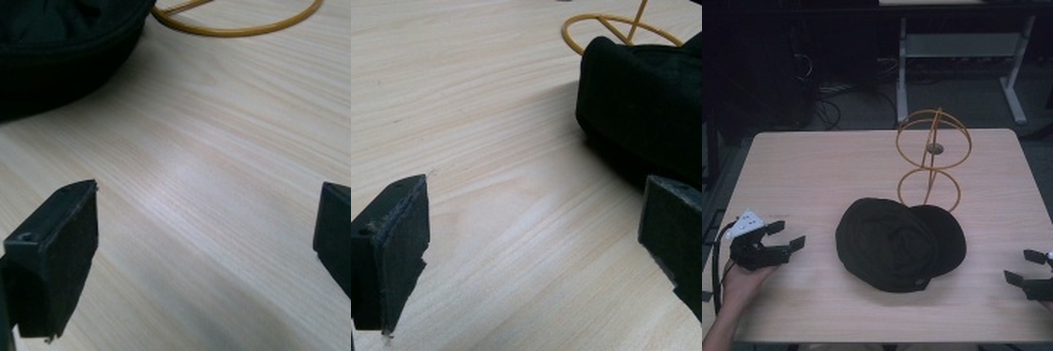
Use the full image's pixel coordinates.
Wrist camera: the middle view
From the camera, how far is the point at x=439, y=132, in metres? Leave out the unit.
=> 0.225
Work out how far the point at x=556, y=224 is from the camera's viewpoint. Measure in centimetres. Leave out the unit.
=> 18.9
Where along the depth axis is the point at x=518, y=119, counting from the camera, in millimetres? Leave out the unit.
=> 252
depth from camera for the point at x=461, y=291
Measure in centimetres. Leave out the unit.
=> 15.0
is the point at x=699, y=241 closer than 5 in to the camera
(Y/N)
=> Y
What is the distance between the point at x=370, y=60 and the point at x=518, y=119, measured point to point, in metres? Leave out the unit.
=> 0.145
